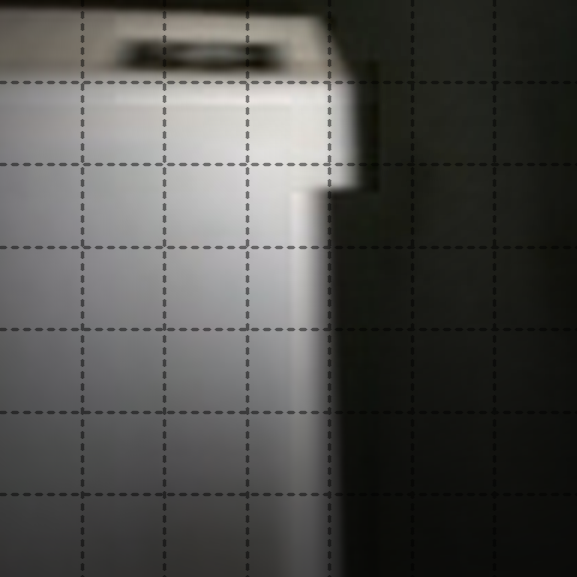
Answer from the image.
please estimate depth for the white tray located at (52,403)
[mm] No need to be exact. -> approximately 158 millimetres
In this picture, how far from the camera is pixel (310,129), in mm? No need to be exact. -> approximately 111 millimetres
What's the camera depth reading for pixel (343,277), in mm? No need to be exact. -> approximately 157 millimetres
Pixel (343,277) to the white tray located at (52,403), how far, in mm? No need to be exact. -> approximately 53 millimetres
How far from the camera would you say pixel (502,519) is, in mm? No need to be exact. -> approximately 165 millimetres
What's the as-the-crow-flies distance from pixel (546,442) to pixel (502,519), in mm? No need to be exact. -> approximately 12 millimetres
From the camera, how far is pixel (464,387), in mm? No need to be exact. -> approximately 161 millimetres
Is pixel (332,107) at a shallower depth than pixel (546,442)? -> yes
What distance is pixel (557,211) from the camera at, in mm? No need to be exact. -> approximately 157 millimetres
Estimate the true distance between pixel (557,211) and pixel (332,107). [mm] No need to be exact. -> approximately 64 millimetres
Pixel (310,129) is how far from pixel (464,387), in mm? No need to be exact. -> approximately 62 millimetres
